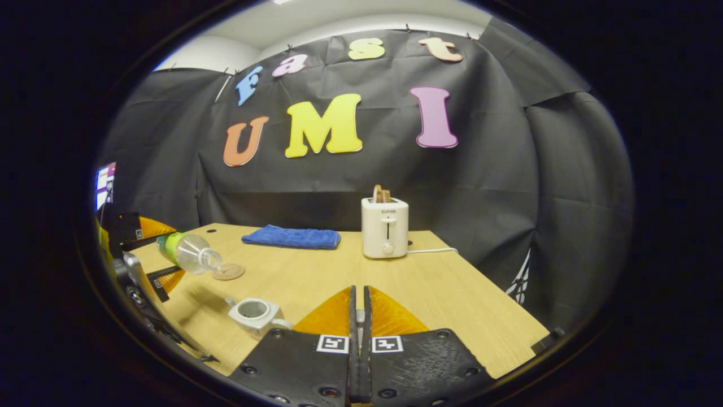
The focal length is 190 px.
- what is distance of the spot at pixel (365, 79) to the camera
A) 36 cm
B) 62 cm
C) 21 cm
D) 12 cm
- B
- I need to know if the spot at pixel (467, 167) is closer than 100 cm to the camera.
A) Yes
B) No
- A
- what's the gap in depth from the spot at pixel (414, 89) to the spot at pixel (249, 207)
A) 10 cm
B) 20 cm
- B
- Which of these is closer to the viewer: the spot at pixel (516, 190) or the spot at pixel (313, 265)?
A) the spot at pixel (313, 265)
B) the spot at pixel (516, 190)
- A
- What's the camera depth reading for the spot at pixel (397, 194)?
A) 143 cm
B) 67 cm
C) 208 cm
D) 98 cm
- B
